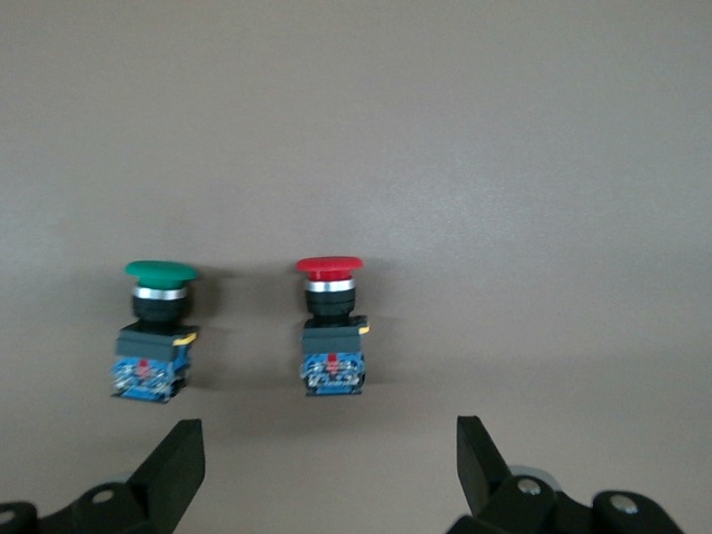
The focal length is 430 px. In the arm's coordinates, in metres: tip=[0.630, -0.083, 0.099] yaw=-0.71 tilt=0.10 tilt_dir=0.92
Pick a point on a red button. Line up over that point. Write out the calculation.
Red button: at (332, 327)
Where the gripper would land: (339, 369)
Error right in the image ≈ -0.005 m
Error up in the image ≈ 0.024 m
Image right, in the arm's axes = (cos(yaw), sin(yaw)) = (cos(-0.71), sin(-0.71)) = (0.758, -0.652)
Image up, in the arm's axes = (-sin(yaw), cos(yaw)) = (0.652, 0.758)
Move = error right × image right + error up × image up = -0.005 × (0.758, -0.652) + 0.024 × (0.652, 0.758) = (0.012, 0.021) m
New position = tip + move = (0.630, -0.083) + (0.012, 0.021) = (0.642, -0.062) m
Distance to move = √(0.012² + 0.021²) = 0.024 m
Already lined up (within 0.02 m)? 0.024 ≥ 0.02, so no
